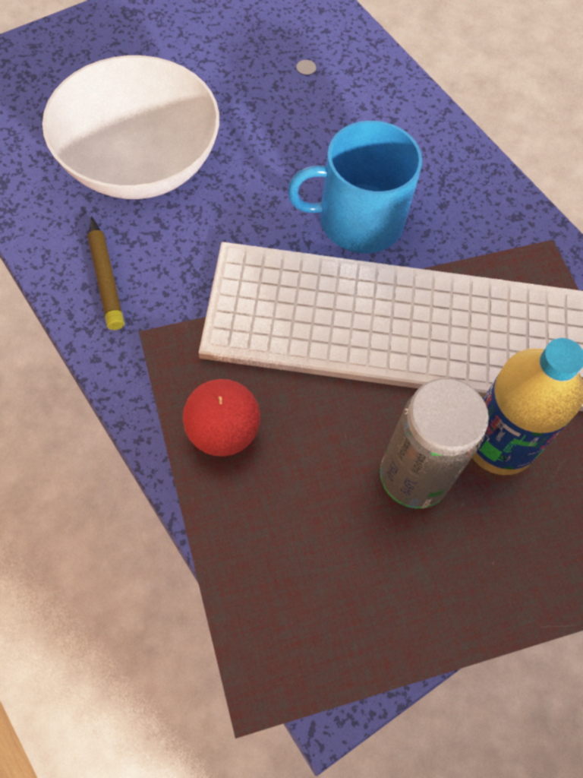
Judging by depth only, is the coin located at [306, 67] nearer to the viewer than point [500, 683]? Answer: yes
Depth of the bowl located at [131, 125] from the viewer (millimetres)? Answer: Relative to the camera, the bowl located at [131, 125] sits at a depth of 883 mm.
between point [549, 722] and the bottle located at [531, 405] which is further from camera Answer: Of the pair point [549, 722] and the bottle located at [531, 405], the one farther out is point [549, 722].
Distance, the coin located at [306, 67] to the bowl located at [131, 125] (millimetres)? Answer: A string stretched from the coin located at [306, 67] to the bowl located at [131, 125] would measure 220 mm.
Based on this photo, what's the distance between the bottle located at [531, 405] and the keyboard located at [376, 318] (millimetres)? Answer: A straight line from the bottle located at [531, 405] to the keyboard located at [376, 318] would be 204 mm long.
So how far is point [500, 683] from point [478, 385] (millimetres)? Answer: The distance from point [500, 683] to point [478, 385] is 682 mm.
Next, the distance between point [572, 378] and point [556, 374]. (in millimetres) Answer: Measured point to point, point [572, 378] and point [556, 374] are 24 mm apart.
